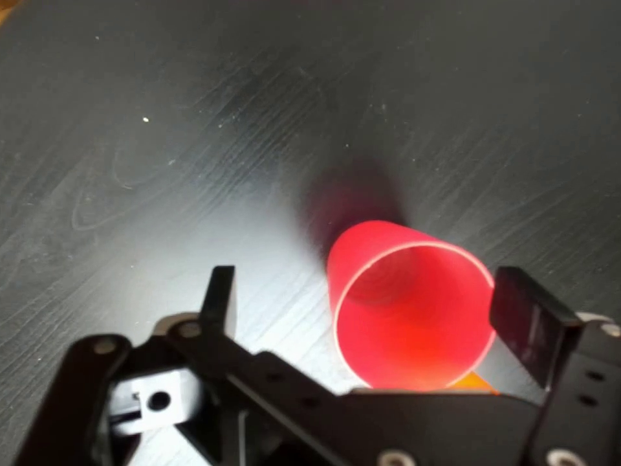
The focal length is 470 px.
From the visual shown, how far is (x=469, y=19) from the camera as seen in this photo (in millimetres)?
270

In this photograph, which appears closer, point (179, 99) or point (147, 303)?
point (179, 99)

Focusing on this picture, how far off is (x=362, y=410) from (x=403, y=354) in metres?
0.180

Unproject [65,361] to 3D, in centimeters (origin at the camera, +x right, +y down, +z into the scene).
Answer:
(-5.2, 2.8, 9.8)

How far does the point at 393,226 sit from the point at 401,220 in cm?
2.7

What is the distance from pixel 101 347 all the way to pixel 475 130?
249 mm

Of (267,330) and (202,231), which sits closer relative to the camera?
(202,231)

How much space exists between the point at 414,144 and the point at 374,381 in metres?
0.138

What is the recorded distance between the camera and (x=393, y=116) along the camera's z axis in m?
0.278

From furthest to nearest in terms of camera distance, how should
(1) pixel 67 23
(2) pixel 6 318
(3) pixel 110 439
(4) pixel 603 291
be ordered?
(4) pixel 603 291, (2) pixel 6 318, (1) pixel 67 23, (3) pixel 110 439

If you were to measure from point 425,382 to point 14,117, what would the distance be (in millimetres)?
258

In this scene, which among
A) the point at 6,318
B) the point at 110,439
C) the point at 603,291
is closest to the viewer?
the point at 110,439

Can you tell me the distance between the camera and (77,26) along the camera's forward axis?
24.4 centimetres

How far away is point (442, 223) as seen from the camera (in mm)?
299

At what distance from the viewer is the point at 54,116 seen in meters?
0.254

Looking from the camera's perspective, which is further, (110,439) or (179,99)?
(179,99)

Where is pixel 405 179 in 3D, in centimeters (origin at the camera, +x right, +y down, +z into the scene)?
(5.6, -3.2, 28.9)

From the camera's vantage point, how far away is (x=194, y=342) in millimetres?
108

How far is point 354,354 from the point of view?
0.247 metres

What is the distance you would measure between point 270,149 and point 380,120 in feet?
0.216

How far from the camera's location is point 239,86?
0.263 metres

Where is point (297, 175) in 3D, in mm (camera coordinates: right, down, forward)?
(-8, -34, 280)

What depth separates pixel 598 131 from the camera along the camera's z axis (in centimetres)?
29.6
